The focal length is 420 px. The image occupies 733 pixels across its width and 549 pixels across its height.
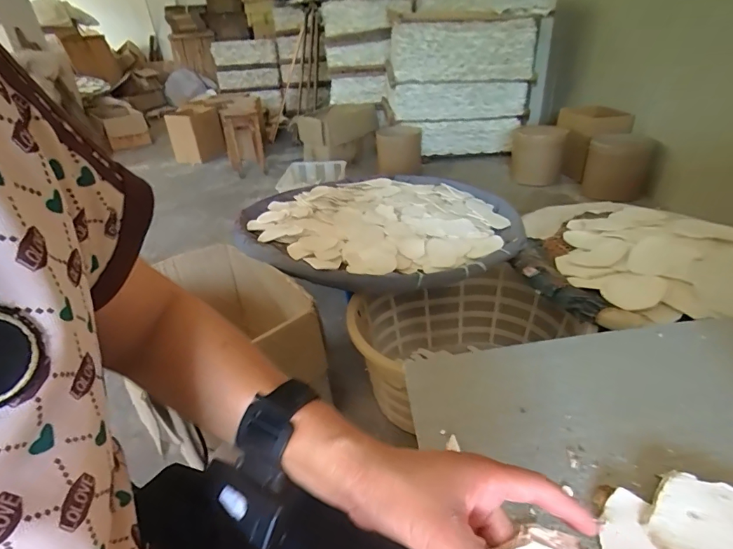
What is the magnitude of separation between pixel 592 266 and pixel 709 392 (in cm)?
68.0

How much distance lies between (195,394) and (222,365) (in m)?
0.03

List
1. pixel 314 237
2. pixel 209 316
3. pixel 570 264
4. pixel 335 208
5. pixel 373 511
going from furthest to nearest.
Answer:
pixel 335 208 > pixel 314 237 > pixel 570 264 > pixel 209 316 > pixel 373 511

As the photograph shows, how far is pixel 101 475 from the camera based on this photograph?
17.8cm

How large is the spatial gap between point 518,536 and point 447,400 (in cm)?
21.1

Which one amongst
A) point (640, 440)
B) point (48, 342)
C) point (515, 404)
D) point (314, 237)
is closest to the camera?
point (48, 342)

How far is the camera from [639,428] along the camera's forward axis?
39.4 centimetres

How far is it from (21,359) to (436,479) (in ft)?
0.68

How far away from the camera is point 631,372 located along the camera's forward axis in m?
0.45

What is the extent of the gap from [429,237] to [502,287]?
0.860 ft

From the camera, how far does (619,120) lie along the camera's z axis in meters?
2.15

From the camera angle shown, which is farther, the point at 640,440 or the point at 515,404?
the point at 515,404

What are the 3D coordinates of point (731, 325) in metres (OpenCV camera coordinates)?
(0.432, 0.060, 0.493)

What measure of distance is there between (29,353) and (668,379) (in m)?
0.53

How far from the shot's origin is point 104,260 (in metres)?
0.25

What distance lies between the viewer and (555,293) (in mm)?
946

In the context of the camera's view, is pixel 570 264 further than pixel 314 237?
No

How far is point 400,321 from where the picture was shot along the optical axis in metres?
1.25

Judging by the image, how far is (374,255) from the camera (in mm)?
1163

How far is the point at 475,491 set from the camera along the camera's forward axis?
24.4cm

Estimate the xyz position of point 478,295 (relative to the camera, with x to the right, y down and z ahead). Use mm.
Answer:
(335, 62, 1250)

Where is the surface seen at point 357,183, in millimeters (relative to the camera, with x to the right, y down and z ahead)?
(-36, -374, 1705)

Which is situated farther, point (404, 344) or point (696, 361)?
point (404, 344)
